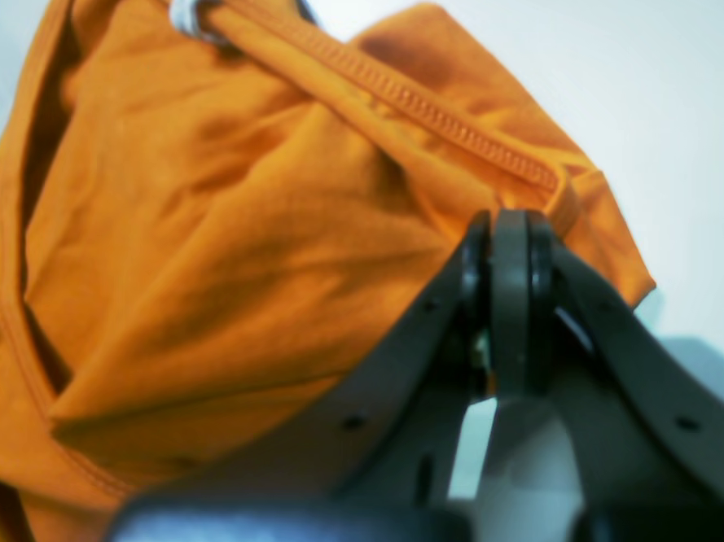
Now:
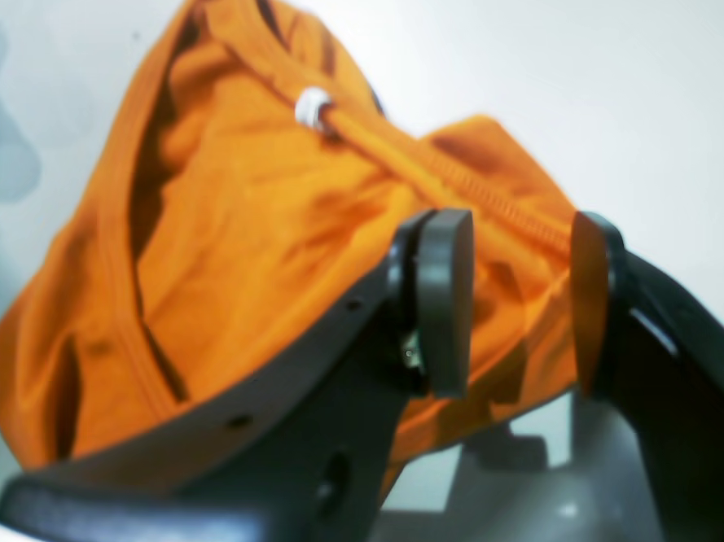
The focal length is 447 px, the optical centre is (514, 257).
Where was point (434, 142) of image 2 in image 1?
[364, 45]
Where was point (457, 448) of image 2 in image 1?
hidden
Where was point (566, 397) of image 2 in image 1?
hidden
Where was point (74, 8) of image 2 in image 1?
out of view
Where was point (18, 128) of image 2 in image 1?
out of view
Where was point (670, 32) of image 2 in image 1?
out of view
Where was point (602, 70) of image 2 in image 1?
out of view
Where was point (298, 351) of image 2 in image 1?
on the gripper
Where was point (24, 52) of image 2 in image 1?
out of view
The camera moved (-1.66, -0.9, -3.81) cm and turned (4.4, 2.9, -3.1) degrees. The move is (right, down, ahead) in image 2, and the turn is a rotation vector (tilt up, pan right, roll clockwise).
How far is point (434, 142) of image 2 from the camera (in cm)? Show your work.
Same point in image 1: (364, 45)
Lens distortion: small
Corrected for the turn = (364, 45) rotated by (-4.4, -2.9, 3.1) degrees = (355, 74)
Parallax in x = 355 - 434 = -79 px
Pixels from centre = 355 - 514 = -159 px
Depth = (focal length * move right - pixels from centre * move ahead) / parallax = (447 * (-1.66) - (-159) * (-3.81)) / (-79) = (-742.02 - 605.79) / (-79) = -1347.81 / (-79) = 17.1 cm
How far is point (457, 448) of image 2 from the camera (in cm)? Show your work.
Same point in image 1: hidden, so can't triangulate
Estimated depth: about 16.8 cm
